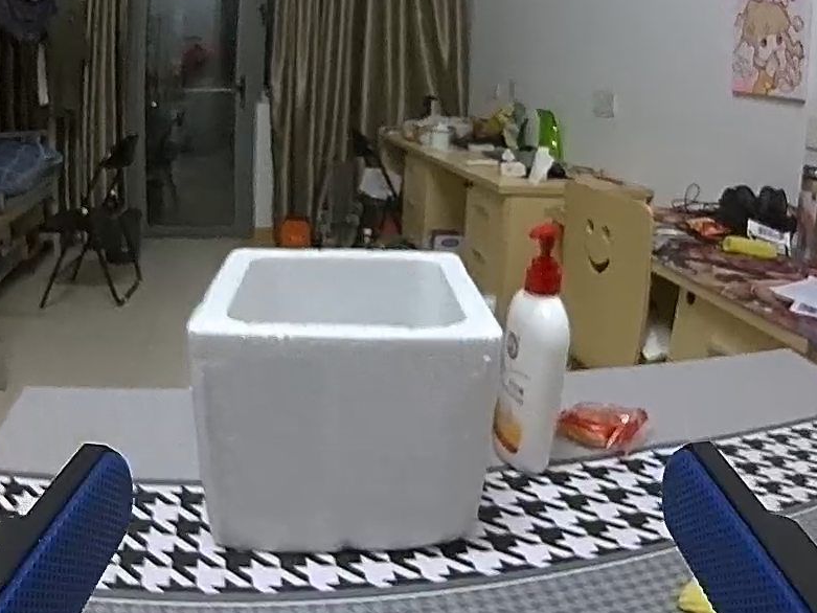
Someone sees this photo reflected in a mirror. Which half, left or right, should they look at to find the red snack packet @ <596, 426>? left
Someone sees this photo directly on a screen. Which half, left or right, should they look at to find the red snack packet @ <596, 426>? right
